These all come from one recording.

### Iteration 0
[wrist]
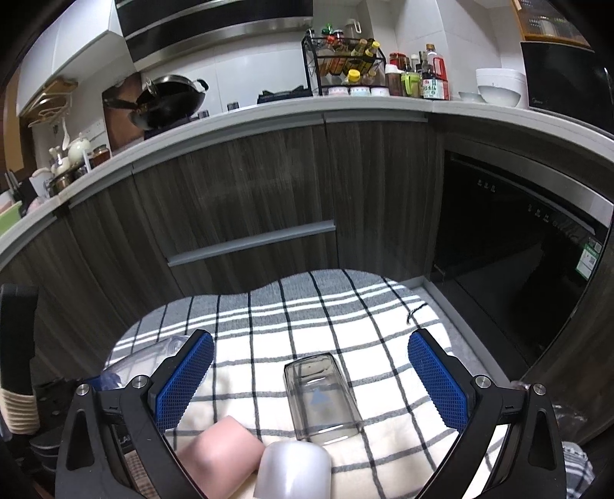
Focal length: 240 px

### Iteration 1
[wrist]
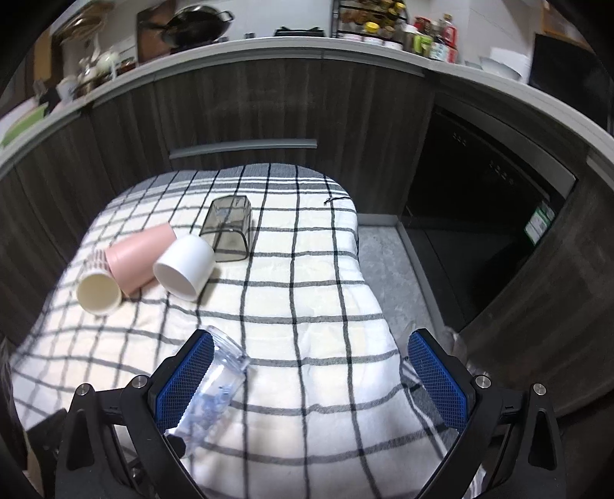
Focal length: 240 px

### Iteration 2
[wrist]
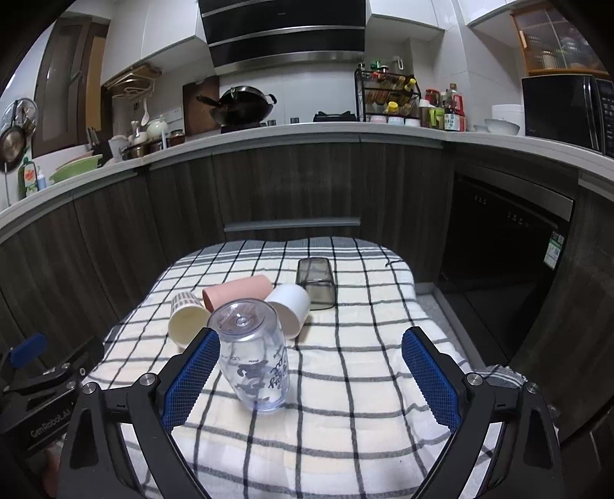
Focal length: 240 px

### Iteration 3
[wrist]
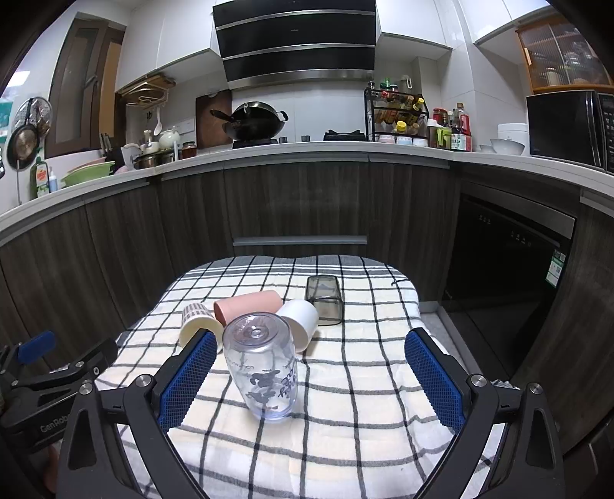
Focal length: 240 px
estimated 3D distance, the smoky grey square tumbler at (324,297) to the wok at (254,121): 97 cm.
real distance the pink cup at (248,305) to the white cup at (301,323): 10 cm.
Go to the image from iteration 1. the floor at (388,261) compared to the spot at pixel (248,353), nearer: The spot at pixel (248,353).
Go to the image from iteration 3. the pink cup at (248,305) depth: 36 cm.
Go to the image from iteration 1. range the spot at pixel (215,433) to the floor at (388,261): 95 cm.
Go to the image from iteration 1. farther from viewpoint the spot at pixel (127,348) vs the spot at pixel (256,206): The spot at pixel (256,206).
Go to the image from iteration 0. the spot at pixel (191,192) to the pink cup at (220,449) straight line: 66 cm.
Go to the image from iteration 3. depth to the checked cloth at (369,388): 28 cm.
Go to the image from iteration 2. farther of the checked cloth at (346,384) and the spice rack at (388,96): The spice rack.
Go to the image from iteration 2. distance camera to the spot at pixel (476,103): 70 cm.
